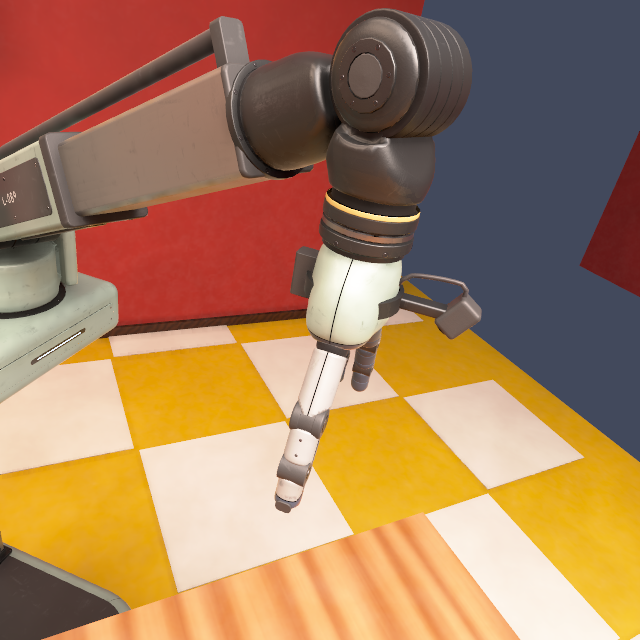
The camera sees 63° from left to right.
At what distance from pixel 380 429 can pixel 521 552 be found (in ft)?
2.313

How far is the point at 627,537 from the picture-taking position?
1.936m

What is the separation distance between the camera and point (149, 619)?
0.493 m

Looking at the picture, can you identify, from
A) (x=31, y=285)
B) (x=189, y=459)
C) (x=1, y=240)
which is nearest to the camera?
(x=1, y=240)

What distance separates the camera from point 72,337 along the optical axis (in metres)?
0.786

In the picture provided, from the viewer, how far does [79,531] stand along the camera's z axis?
5.190 ft

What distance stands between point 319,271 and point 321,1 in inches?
88.77

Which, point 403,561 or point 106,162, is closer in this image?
point 106,162

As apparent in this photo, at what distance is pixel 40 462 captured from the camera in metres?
1.774

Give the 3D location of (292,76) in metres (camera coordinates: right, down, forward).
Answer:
(-0.016, -0.138, 0.294)

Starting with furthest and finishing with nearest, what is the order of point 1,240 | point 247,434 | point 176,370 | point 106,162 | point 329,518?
1. point 176,370
2. point 247,434
3. point 329,518
4. point 1,240
5. point 106,162

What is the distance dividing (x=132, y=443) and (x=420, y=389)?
53.08 inches

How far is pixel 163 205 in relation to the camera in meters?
2.301

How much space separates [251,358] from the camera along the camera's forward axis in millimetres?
2525

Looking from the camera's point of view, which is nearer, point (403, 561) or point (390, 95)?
point (390, 95)

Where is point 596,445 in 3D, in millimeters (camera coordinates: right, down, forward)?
(1276, 579, 2396)

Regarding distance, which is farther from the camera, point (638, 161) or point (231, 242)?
point (638, 161)

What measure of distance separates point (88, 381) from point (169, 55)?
80.04 inches

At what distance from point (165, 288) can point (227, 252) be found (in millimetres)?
346

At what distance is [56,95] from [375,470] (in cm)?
184.9

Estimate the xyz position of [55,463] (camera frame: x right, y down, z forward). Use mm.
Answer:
(-908, 492, 1782)

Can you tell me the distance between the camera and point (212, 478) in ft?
6.036

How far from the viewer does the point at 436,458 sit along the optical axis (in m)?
2.136
